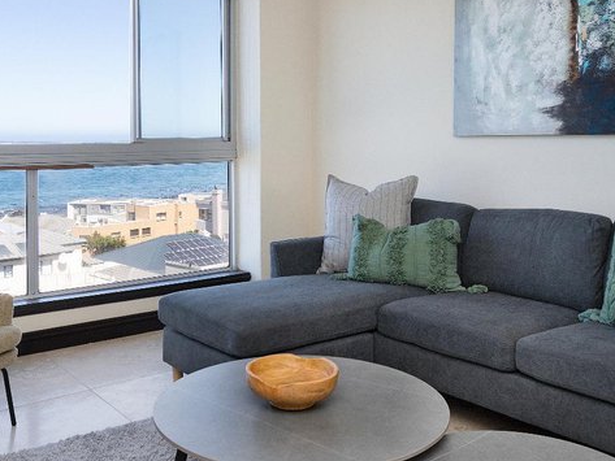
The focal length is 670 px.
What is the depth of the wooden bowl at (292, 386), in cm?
201.8
